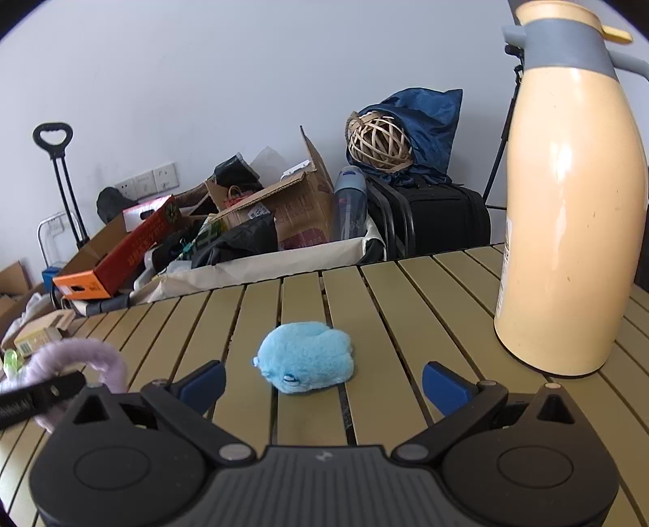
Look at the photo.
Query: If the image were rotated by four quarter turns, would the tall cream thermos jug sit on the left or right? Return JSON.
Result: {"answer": "right"}
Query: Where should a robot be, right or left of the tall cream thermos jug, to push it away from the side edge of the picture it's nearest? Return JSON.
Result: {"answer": "right"}
